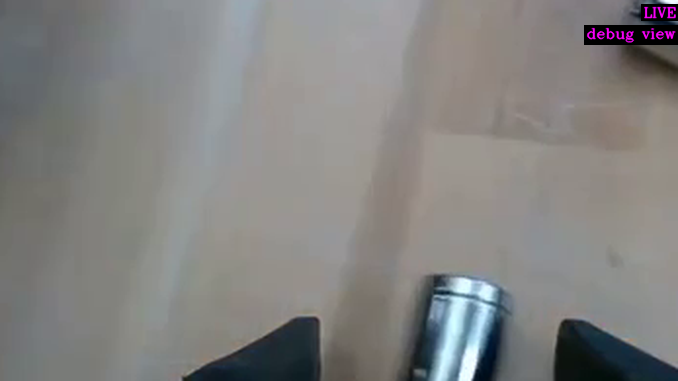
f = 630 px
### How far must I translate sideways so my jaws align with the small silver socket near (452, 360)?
5 mm to the right

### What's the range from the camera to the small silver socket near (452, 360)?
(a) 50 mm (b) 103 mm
(b)

